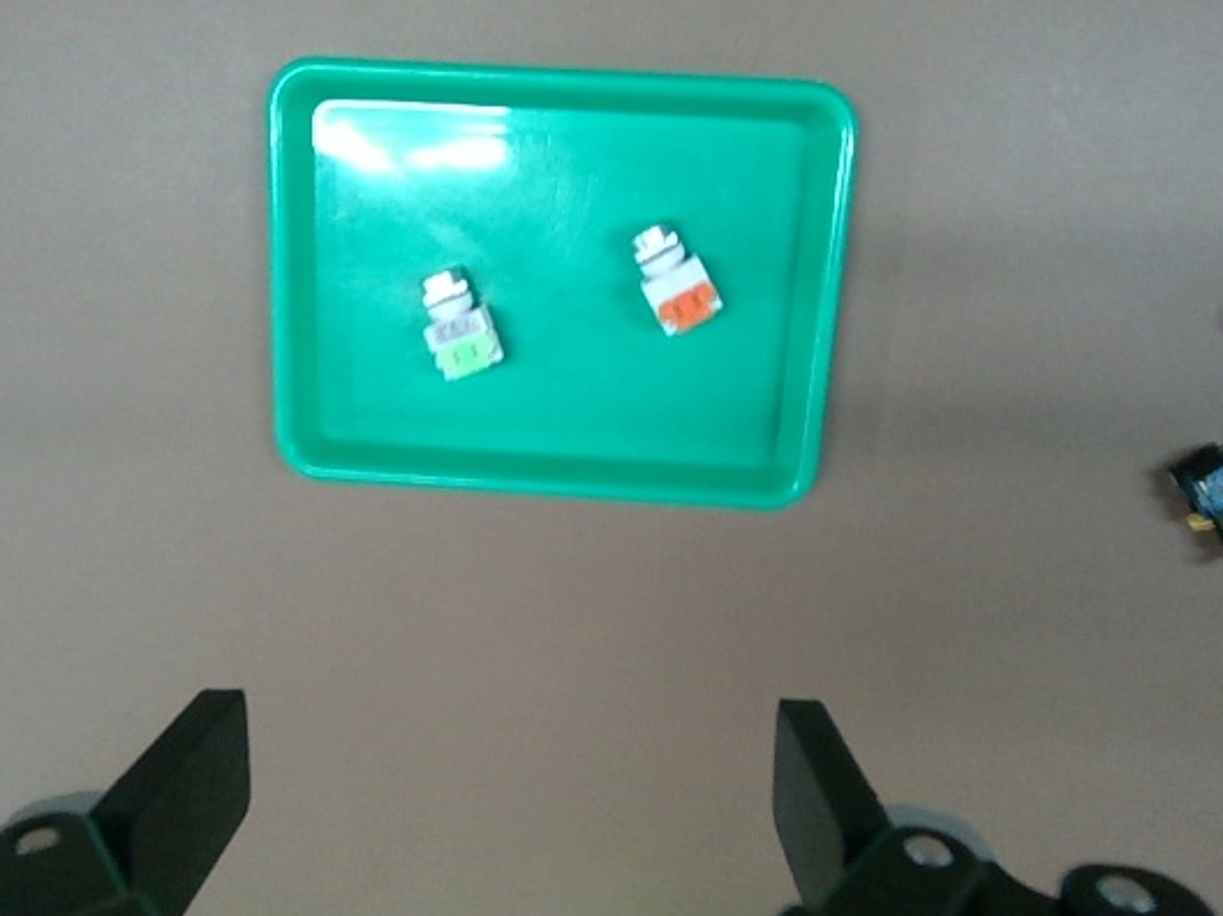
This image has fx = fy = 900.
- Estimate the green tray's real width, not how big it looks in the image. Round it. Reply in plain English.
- I'd say 34cm.
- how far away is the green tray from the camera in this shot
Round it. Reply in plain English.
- Roughly 54cm.
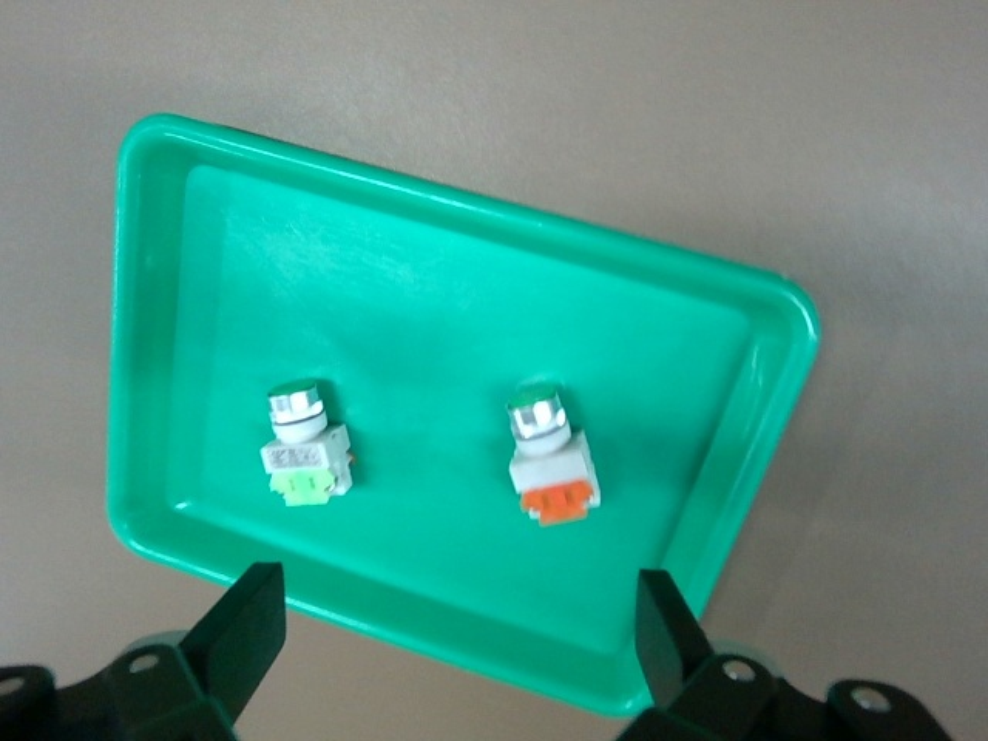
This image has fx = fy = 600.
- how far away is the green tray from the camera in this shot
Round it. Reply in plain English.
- Roughly 31cm.
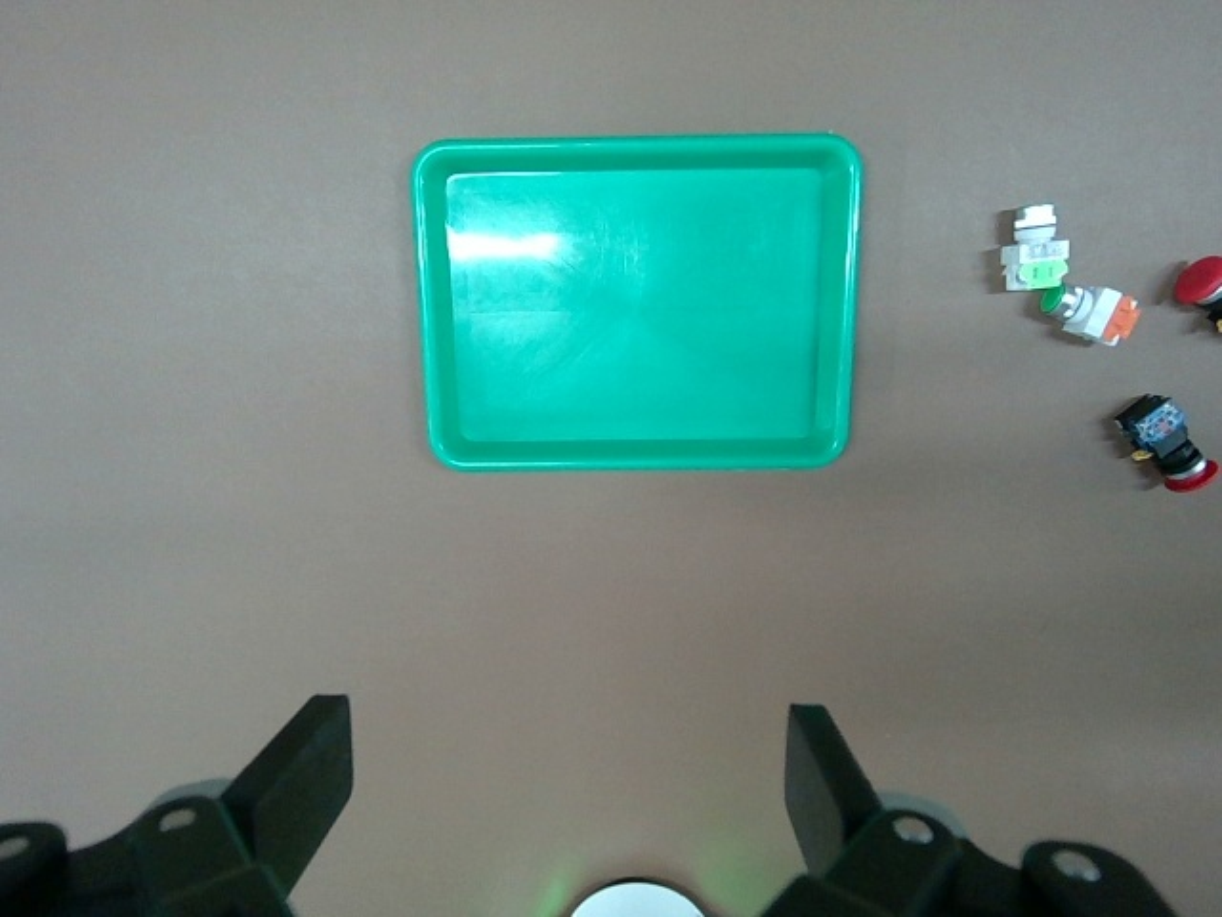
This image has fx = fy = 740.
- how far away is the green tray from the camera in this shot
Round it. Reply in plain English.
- Roughly 59cm.
